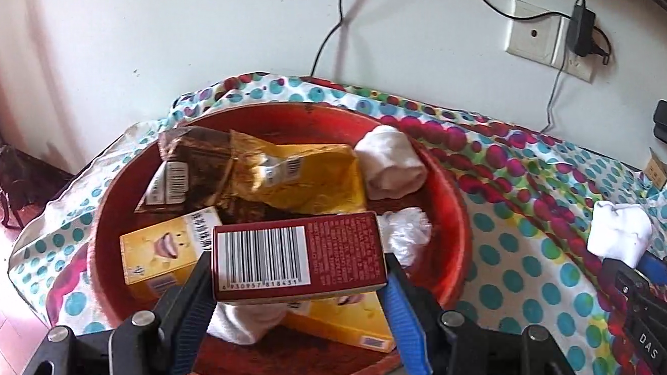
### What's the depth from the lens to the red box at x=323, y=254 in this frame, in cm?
10.1 cm.

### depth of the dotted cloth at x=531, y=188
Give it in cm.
29.2 cm.

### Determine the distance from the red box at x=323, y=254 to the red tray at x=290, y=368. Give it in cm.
12.8 cm.

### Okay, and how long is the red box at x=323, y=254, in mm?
58 mm.

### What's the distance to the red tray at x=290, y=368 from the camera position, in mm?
177 mm.

